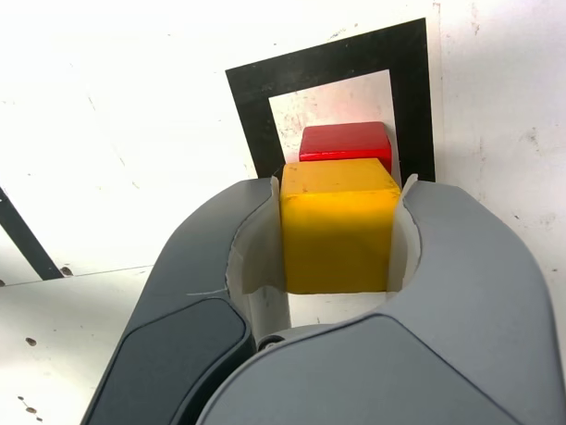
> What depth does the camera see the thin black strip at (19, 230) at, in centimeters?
25.1
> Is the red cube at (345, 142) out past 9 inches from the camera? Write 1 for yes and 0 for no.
0
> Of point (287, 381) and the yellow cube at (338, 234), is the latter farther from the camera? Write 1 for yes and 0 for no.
1
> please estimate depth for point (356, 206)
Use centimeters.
11.2
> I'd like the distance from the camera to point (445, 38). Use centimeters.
16.5
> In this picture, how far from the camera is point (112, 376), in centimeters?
6.2
